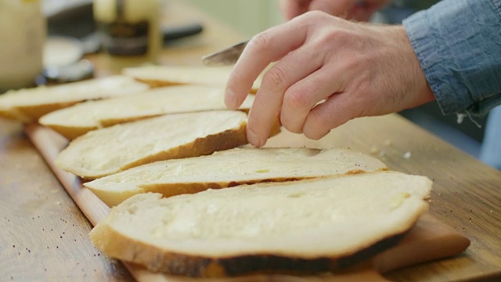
(1) How far away does the bread slice at (266, 225) sit from the point where this was shot? Measure in inches. Answer in JSON.
Solution: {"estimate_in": 23.9}
(2) In this picture, how far from the camera is the spot at (141, 98)? Measure in inches. Answer in JSON.
Solution: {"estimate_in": 33.5}
(3) From where the camera stands, is the spot at (193, 84) or the spot at (249, 60) closer? Answer in JSON.
Solution: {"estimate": "spot at (249, 60)"}
(4) How far away from the viewer does the spot at (121, 161) sit? Measure in inches. Answer in JSON.
Solution: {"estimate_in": 28.5}
(5) For the log: distance between the spot at (193, 84) and the bread slice at (266, 225)? Measure in inches. Answer in JSON.
Solution: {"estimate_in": 11.7}
